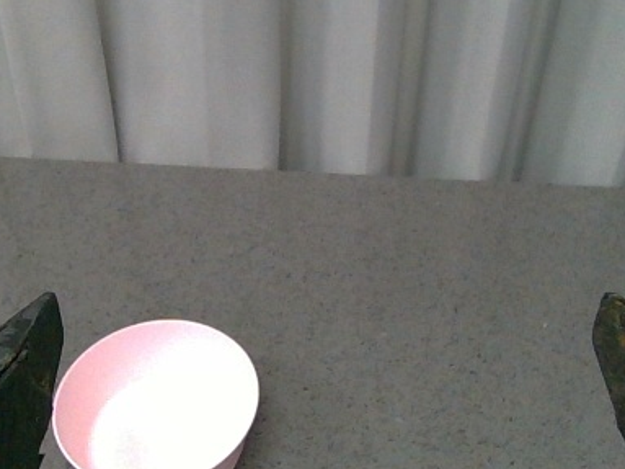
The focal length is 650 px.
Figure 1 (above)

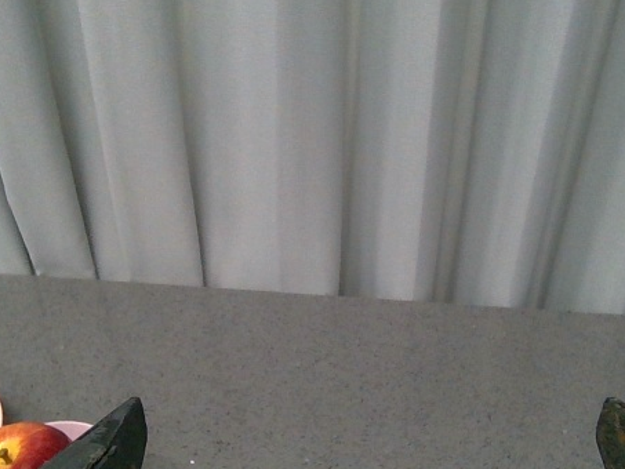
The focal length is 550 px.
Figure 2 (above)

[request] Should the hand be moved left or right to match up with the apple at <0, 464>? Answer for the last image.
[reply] left
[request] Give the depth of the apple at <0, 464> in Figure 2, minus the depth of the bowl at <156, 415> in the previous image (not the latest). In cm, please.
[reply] -8.0
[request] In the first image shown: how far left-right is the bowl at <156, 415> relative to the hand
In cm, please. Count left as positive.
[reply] 7.9
